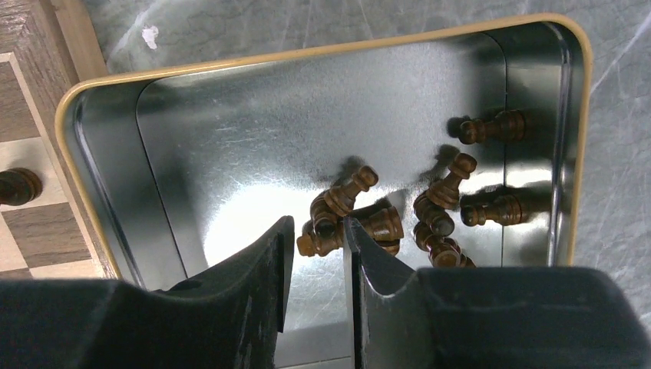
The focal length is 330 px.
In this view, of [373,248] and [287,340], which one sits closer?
[373,248]

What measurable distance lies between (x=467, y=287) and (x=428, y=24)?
0.503 ft

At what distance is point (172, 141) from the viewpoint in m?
0.165

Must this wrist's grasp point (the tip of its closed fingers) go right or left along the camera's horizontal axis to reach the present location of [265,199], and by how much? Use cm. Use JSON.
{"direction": "left", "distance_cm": 3.0}

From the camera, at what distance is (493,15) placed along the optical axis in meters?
0.158

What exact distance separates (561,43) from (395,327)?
0.121 metres

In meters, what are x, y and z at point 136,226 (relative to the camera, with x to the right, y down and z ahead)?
(-0.084, 0.019, 0.143)

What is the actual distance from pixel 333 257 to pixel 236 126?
0.091 metres

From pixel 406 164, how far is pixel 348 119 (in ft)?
0.128

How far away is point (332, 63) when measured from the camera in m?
0.159

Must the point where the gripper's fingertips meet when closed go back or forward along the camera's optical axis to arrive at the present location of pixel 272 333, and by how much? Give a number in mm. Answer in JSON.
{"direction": "back", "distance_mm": 49}

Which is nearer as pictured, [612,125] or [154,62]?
[154,62]

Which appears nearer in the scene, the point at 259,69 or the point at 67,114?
the point at 67,114

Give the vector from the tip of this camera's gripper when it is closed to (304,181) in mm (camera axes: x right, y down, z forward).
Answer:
(-9, -20, 27)

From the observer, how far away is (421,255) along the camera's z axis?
0.195 metres

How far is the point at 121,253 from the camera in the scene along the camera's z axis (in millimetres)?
129

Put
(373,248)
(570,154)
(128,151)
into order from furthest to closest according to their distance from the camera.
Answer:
(128,151)
(570,154)
(373,248)

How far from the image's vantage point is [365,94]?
0.164 meters

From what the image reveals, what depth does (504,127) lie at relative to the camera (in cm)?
15.6

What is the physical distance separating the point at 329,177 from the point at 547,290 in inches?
5.70

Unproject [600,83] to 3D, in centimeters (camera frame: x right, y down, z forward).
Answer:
(13.9, -5.1, 17.1)

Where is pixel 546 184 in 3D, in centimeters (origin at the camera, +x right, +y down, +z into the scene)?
(9.5, 0.1, 14.6)

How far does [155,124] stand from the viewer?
0.531ft

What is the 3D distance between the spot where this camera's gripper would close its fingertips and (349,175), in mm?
39

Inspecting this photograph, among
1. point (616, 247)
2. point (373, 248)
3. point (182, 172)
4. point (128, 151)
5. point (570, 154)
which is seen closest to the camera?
point (373, 248)

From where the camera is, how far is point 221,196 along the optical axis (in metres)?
0.176

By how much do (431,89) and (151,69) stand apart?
0.135m
